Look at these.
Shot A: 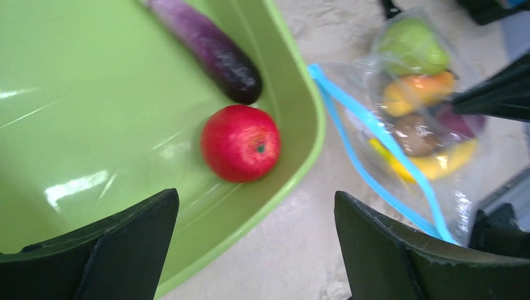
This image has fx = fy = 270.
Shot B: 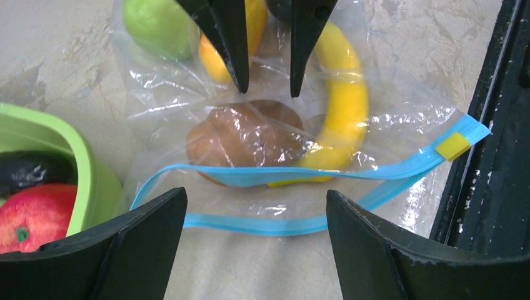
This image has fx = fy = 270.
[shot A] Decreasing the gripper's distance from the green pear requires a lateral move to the right.
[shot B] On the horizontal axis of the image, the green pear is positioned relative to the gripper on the left.
